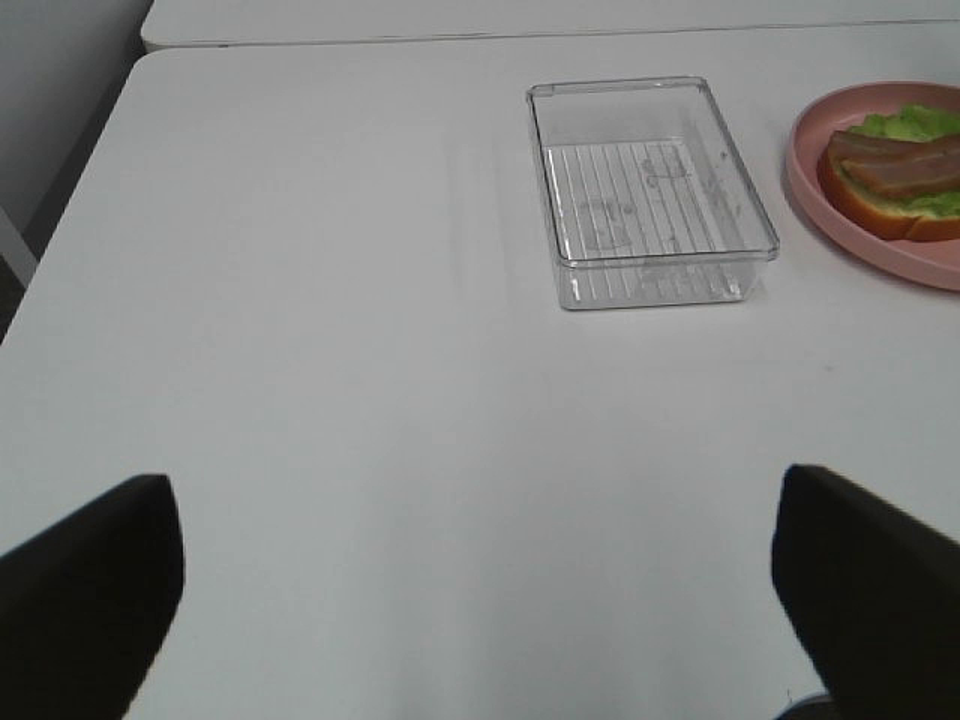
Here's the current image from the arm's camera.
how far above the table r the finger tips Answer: 24.6 centimeters.
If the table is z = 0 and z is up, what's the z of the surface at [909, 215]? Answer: 2.3 centimeters.
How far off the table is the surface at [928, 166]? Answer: 3.7 centimeters.
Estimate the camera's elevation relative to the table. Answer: 35.9 centimeters.
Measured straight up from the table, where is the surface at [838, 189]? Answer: 1.7 centimeters.
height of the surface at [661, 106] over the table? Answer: 2.8 centimeters.
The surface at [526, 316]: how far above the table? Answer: 0.0 centimeters.
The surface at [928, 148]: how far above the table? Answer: 3.8 centimeters.
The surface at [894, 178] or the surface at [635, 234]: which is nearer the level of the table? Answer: The surface at [635, 234].
